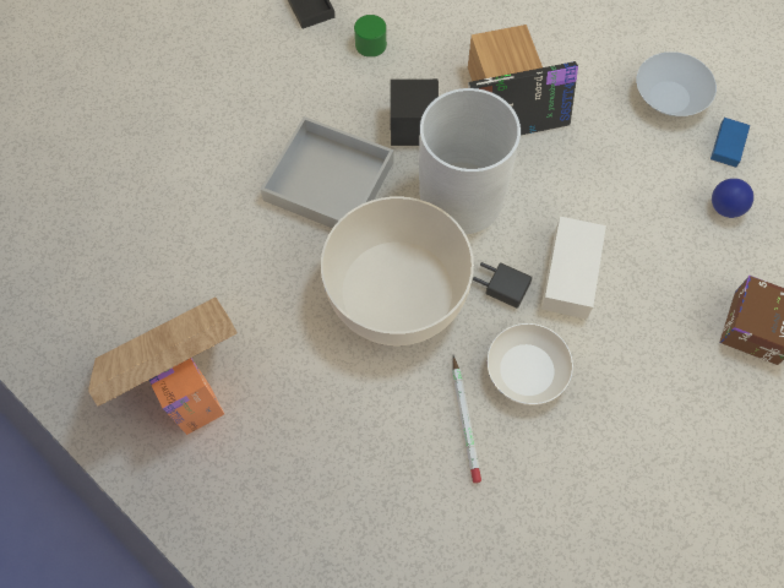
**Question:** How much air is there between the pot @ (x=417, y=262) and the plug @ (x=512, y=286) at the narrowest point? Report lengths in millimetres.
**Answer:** About 14 mm

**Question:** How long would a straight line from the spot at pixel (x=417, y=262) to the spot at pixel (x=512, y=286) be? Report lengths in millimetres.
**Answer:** About 105 mm

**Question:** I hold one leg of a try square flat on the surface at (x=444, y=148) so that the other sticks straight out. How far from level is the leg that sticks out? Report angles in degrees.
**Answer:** About 2 degrees

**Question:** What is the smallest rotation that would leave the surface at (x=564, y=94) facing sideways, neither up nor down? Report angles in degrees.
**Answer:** About 14 degrees

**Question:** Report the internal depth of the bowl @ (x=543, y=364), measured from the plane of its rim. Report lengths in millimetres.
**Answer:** About 21 mm

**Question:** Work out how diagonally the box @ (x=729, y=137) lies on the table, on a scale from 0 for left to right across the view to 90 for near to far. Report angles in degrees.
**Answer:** About 68 degrees

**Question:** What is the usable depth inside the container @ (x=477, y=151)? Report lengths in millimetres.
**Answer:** About 126 mm

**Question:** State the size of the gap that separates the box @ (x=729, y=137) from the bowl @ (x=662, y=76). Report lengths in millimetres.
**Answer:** About 24 mm

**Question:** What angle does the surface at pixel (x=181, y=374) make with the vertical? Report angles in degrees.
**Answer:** About 90 degrees

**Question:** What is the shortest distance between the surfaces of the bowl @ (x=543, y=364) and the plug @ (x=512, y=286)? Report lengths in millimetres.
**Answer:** About 26 mm

